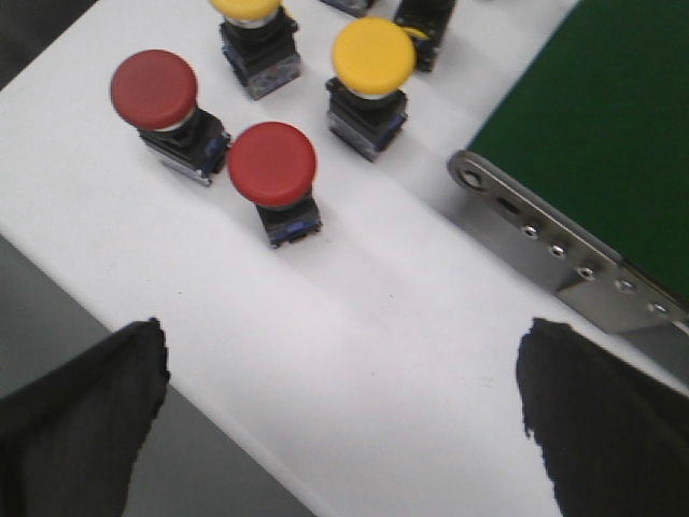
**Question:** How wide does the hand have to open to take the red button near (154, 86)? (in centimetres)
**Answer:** 3.6 centimetres

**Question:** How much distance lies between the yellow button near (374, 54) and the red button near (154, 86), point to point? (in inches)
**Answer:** Looks like 3.8 inches.

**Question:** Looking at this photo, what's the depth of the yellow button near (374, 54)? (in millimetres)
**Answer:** It's roughly 237 millimetres from the lens.

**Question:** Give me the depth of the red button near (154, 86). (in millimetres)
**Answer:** Maybe 232 millimetres.

